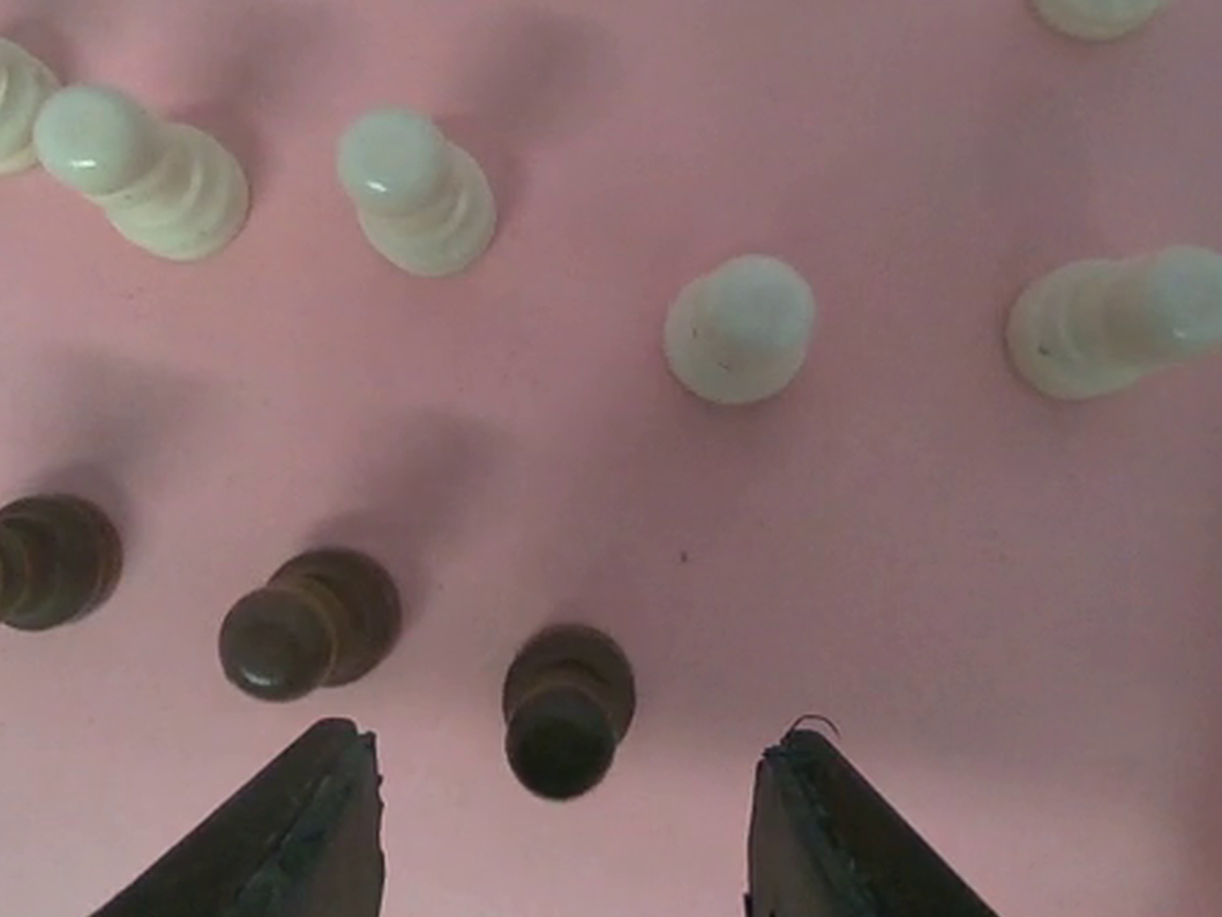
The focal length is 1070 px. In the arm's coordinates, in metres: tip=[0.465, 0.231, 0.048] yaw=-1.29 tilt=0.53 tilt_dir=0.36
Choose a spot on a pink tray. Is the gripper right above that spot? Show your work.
Pink tray: at (1067, 620)
Where the gripper would land: (578, 770)
Gap right in the image: about 0.055 m
Gap up in the image: about 0.011 m
Image right, in the arm's axes = (cos(yaw), sin(yaw)) = (cos(-1.29), sin(-1.29)) = (0.277, -0.961)
Image up, in the arm's axes = (-sin(yaw), cos(yaw)) = (0.961, 0.277)
Move = gap right * image right + gap up * image up = 0.055 * (0.277, -0.961) + 0.011 * (0.961, 0.277) = (0.026, -0.050) m
Target = tip + move = (0.465, 0.231) + (0.026, -0.050) = (0.491, 0.181) m
Distance to move = sqrt(0.026^2 + (-0.050)^2) = 0.056 m
Lined up (within 0.02 m)? 0.056 >= 0.02, so no
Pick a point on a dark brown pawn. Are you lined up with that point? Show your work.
Dark brown pawn: at (304, 634)
Where the gripper would land: (578, 770)
Gap right in the image: about -0.027 m
Gap up in the image: about 0.012 m
Image right, in the arm's axes = (cos(yaw), sin(yaw)) = (cos(-1.29), sin(-1.29)) = (0.277, -0.961)
Image up, in the arm's axes = (-sin(yaw), cos(yaw)) = (0.961, 0.277)
Move = gap right * image right + gap up * image up = -0.027 * (0.277, -0.961) + 0.012 * (0.961, 0.277) = (0.004, 0.029) m
Target = tip + move = (0.465, 0.231) + (0.004, 0.029) = (0.469, 0.260) m
Distance to move = sqrt(0.004^2 + 0.029^2) = 0.029 m
Lined up (within 0.02 m)? 0.029 >= 0.02, so no
